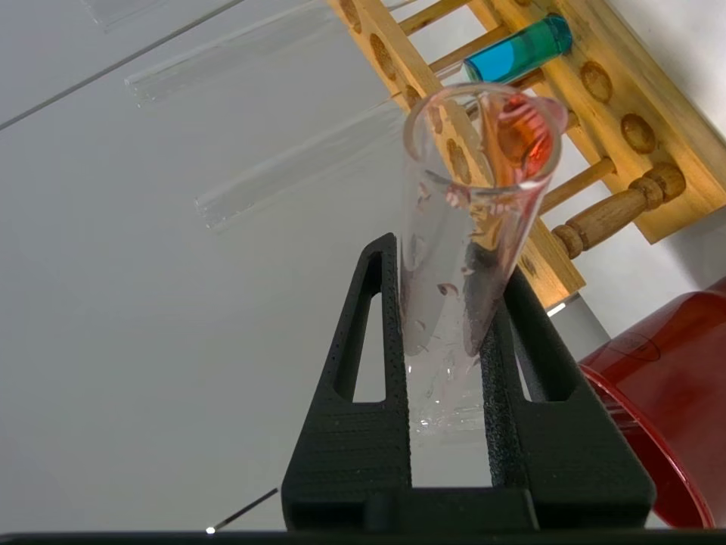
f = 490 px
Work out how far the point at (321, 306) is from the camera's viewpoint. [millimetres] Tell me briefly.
About 413 millimetres from the camera.
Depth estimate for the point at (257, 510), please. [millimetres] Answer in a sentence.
The point at (257, 510) sits about 393 millimetres away.
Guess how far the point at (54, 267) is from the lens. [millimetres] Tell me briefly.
Maybe 444 millimetres.
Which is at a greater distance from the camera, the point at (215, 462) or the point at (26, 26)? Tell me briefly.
The point at (26, 26).
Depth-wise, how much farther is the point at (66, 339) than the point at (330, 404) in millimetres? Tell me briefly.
Looks like 350 millimetres.
